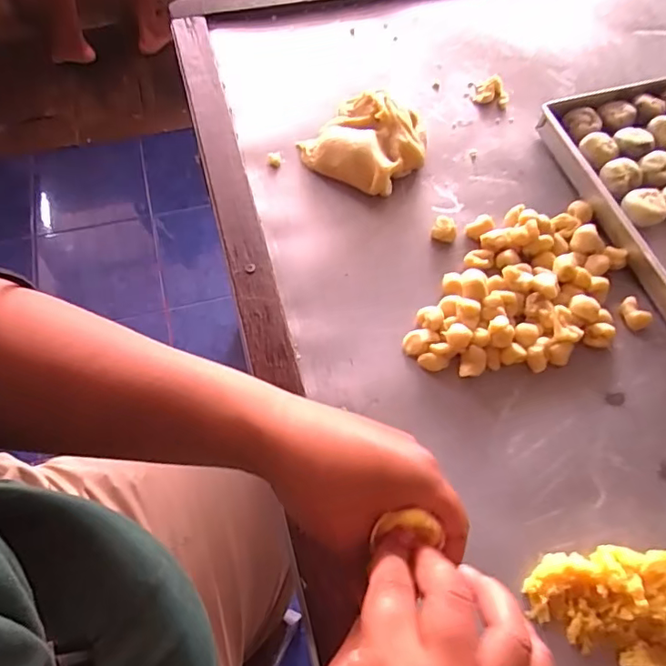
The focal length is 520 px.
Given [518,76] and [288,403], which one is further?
[518,76]

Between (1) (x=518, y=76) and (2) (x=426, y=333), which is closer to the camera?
(2) (x=426, y=333)

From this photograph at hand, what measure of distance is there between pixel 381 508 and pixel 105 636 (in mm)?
159

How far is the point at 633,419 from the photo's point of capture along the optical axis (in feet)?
1.391

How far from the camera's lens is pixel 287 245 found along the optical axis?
0.492m

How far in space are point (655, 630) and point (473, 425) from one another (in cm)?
17.4

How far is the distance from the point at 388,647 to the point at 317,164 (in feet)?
1.409

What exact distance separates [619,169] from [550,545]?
362 millimetres

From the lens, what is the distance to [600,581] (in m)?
0.350

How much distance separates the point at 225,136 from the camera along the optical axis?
21.17 inches

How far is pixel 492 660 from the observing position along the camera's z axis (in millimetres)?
229

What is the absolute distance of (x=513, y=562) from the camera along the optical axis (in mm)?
374

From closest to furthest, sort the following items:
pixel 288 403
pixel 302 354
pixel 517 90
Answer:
pixel 288 403 < pixel 302 354 < pixel 517 90

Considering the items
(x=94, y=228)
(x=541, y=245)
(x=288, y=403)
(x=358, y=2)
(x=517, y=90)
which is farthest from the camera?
(x=94, y=228)

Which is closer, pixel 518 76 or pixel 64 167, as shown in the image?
pixel 518 76

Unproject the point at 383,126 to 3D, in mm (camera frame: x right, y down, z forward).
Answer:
(51, -210, 530)

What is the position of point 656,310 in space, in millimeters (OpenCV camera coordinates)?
(292, -20, 472)

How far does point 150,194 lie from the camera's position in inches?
54.52

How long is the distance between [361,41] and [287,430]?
0.548m

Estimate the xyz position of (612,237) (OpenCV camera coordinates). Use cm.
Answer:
(26.4, -9.1, 49.4)

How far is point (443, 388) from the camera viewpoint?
0.431 m

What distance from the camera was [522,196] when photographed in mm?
532

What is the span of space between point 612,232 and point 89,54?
62.98 inches
